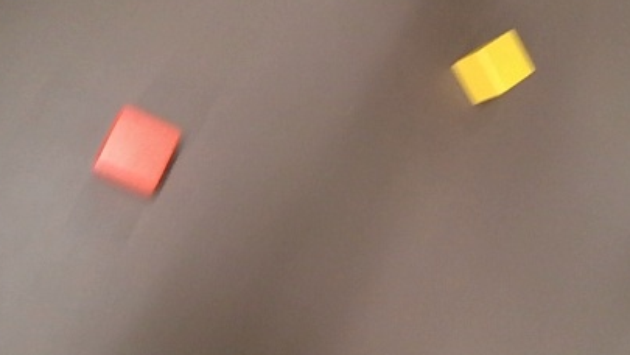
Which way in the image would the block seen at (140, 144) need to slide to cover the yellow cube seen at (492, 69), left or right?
right
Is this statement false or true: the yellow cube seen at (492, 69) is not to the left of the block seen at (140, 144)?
true
